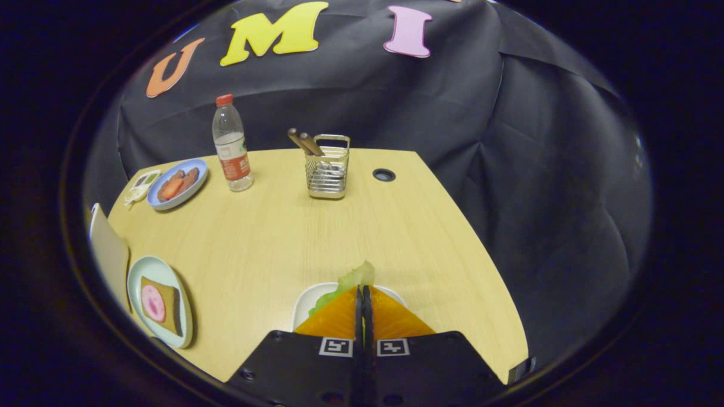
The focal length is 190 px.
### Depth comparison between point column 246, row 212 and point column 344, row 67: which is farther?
point column 344, row 67

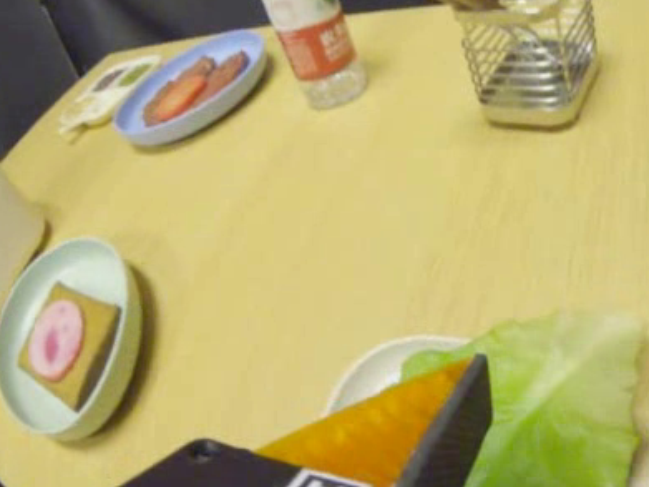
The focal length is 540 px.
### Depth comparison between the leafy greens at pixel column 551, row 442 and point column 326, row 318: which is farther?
point column 326, row 318

